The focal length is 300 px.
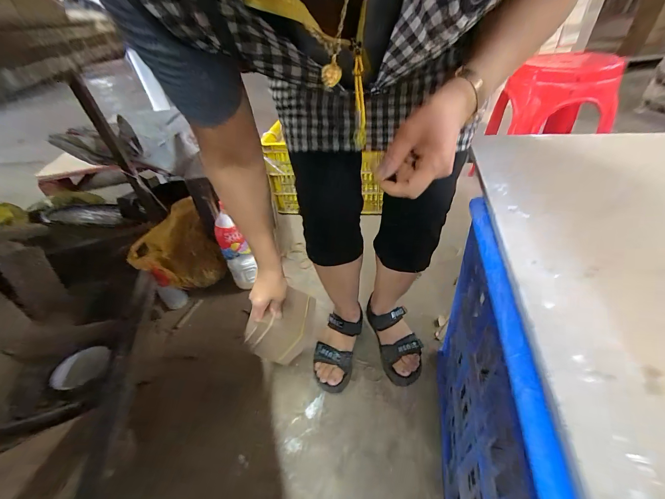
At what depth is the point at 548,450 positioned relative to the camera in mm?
205

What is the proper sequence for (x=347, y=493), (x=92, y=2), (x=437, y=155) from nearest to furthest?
(x=437, y=155) → (x=347, y=493) → (x=92, y=2)

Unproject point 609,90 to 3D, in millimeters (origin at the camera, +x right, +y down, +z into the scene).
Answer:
(821, -471, 875)

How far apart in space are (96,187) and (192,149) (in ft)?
3.09

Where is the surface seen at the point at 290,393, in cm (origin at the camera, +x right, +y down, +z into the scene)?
(-9.5, 32.6, 67.0)

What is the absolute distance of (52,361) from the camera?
2.522 ft

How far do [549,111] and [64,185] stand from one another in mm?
2258

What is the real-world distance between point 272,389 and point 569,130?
136.0 cm

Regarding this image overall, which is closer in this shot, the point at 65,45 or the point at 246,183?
the point at 65,45

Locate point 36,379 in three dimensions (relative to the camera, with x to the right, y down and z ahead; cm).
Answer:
(-72.5, 31.8, 72.4)

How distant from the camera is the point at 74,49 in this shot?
30.2 cm

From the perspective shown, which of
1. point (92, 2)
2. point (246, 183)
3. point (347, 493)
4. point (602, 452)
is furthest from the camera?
point (92, 2)

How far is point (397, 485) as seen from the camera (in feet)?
1.74

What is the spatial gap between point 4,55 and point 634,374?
0.51 metres

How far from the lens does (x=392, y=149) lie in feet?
1.01

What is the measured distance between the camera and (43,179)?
157.8 cm

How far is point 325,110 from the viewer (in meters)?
0.42

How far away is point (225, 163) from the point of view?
0.39 m

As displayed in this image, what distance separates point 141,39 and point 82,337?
3.120 ft

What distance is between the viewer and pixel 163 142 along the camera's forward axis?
3.182 ft

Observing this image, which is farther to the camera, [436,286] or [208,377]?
[436,286]

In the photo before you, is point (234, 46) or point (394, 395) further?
point (394, 395)

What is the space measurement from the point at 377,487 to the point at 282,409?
9.17 inches
